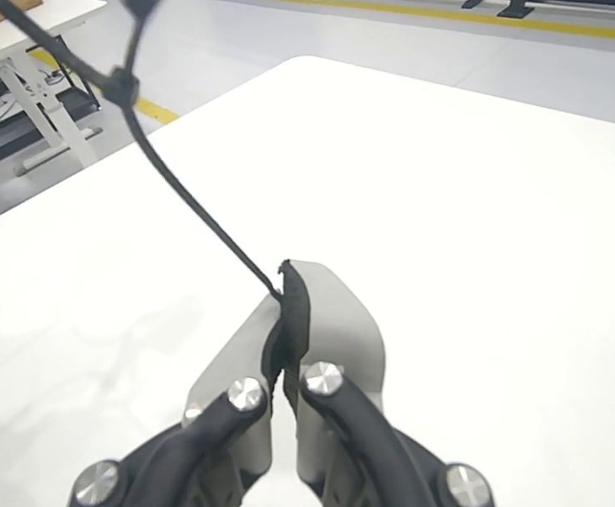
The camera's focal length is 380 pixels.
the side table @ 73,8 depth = 49.9 inches.
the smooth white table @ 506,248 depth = 11.1 inches.
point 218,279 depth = 12.3 inches.
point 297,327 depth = 4.1 inches.
